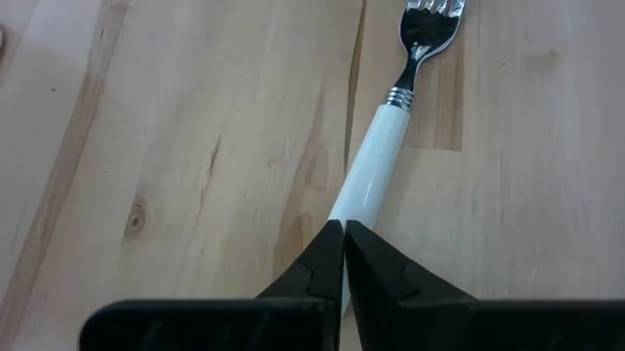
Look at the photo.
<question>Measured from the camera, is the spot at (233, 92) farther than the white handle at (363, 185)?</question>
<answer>yep</answer>
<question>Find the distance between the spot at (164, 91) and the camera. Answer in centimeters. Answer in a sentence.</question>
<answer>The distance from the camera to the spot at (164, 91) is 14.4 cm.</answer>
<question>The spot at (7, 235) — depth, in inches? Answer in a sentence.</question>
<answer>Along the camera's viewing axis, the spot at (7, 235) is 5.3 in out.</answer>
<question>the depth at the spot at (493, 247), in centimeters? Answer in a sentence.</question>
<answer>From where the picture was taken, the spot at (493, 247) is about 11.2 cm away.</answer>
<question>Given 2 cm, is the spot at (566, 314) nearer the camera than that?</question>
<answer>nope</answer>
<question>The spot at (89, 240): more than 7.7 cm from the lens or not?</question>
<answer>yep</answer>
